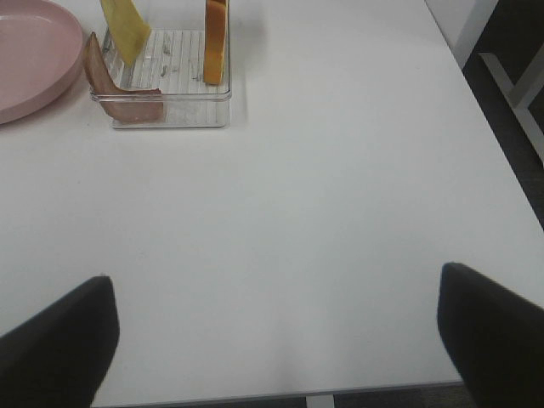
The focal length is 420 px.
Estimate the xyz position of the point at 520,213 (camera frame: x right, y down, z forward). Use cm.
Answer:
(23.5, 2.4, 40.6)

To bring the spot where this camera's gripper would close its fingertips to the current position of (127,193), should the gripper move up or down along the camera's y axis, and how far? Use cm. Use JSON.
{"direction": "up", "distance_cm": 2.7}

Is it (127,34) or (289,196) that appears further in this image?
(127,34)

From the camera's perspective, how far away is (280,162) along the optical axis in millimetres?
427

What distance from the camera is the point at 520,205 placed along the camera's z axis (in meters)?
0.41

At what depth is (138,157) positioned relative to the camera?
1.383ft

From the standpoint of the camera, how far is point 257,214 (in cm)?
39.0

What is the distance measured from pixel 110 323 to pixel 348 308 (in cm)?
25.9

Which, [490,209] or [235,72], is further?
[235,72]

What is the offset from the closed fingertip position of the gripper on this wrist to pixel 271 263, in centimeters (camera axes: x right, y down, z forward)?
(0.0, 3.2, 24.3)

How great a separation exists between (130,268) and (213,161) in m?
0.13

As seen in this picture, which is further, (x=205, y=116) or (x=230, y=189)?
(x=205, y=116)

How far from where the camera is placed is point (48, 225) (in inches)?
14.68

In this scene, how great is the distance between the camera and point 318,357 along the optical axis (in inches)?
12.63

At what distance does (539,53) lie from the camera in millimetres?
1480

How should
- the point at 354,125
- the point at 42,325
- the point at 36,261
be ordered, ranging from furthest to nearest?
the point at 354,125 > the point at 36,261 > the point at 42,325

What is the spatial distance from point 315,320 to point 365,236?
0.298 feet

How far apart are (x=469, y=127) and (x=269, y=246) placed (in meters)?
0.27

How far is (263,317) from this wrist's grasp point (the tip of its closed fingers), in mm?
227

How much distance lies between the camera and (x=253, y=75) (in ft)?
1.65

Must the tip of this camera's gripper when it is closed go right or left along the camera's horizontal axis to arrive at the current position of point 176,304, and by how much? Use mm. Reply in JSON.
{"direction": "left", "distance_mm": 76}

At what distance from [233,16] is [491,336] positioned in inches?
21.52

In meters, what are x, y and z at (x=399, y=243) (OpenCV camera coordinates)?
(0.114, 0.049, 0.380)

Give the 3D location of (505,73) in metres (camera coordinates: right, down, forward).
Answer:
(0.948, -0.467, 1.743)

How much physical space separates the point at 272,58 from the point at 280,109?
0.09m

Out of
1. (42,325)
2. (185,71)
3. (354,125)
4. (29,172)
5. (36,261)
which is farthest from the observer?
(185,71)

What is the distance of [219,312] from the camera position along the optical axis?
1.104 feet
